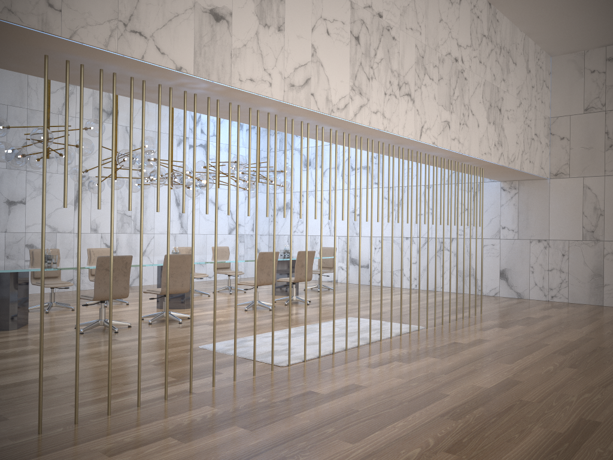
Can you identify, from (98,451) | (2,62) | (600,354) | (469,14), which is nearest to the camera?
(98,451)

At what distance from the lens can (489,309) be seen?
9.45 meters

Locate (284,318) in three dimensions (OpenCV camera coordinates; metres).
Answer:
(-0.34, 1.36, 8.14)

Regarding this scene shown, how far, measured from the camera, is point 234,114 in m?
5.31

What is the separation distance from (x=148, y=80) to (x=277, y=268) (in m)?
7.27

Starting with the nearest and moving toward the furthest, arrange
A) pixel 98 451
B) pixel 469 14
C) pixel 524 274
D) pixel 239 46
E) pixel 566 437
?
pixel 98 451 → pixel 566 437 → pixel 239 46 → pixel 469 14 → pixel 524 274

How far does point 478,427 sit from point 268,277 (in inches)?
228

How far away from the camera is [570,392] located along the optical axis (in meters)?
4.52

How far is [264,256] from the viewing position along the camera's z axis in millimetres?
8969

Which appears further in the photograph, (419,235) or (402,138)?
(419,235)

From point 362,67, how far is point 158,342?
12.8 ft

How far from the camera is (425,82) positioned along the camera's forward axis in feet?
22.3

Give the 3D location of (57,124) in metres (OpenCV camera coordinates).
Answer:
(-5.24, -2.23, 11.18)

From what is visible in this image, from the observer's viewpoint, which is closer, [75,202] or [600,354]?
[600,354]

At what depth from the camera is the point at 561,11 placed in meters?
8.69

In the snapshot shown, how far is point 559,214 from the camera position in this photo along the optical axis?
35.2 ft

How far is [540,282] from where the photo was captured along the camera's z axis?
11.0 meters

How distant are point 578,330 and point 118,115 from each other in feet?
33.8

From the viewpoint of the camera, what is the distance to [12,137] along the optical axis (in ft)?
34.5

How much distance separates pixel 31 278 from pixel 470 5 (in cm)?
810

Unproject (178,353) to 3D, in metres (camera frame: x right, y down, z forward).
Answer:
(-1.39, 1.33, 5.76)

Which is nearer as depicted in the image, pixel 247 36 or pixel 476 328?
pixel 247 36

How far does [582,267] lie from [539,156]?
7.72 ft
